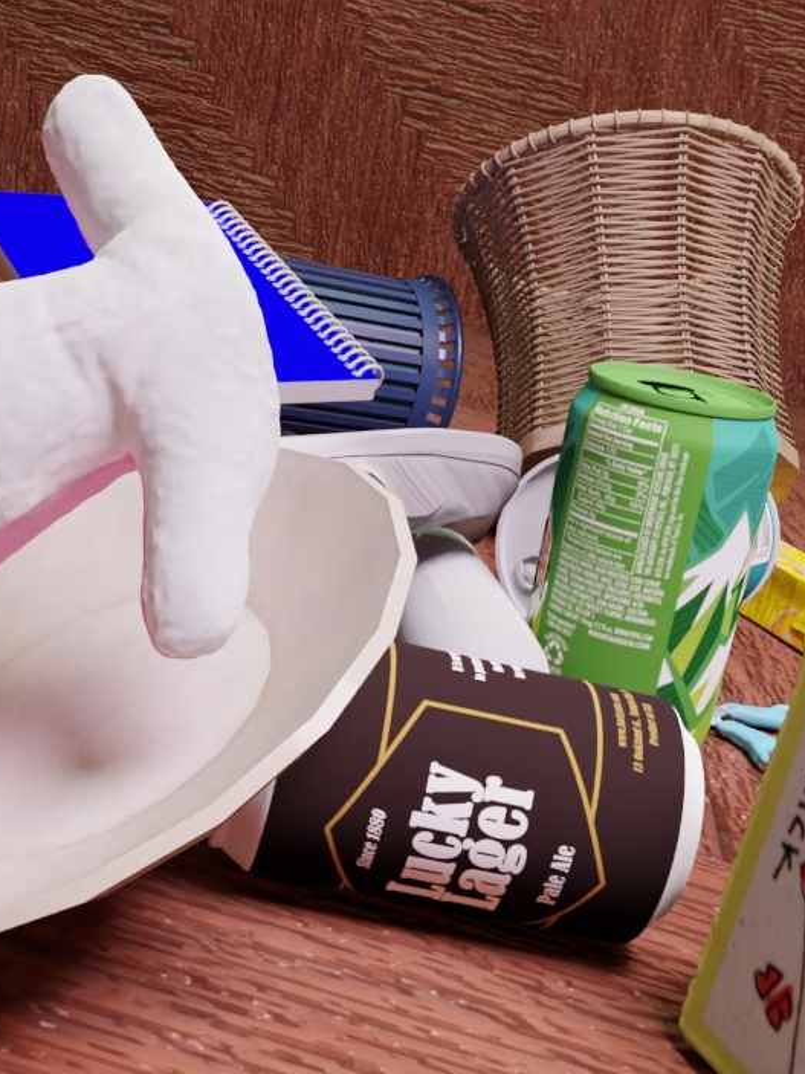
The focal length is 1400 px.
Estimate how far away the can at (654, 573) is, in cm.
56.4
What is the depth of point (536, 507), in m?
0.674
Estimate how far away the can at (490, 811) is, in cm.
39.9
